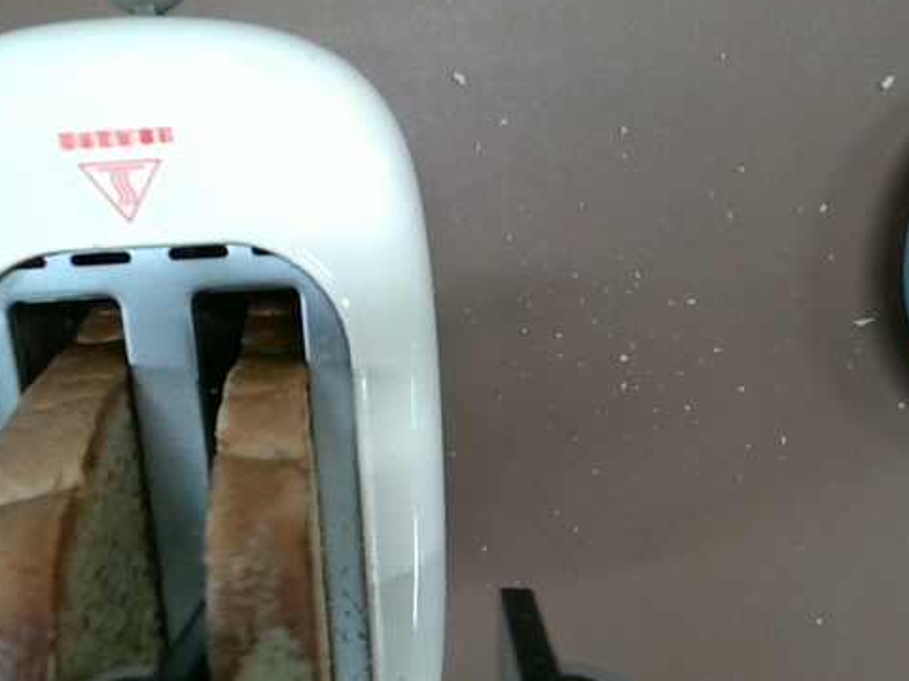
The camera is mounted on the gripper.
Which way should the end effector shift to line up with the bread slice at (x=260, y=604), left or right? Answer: I'm going with left.
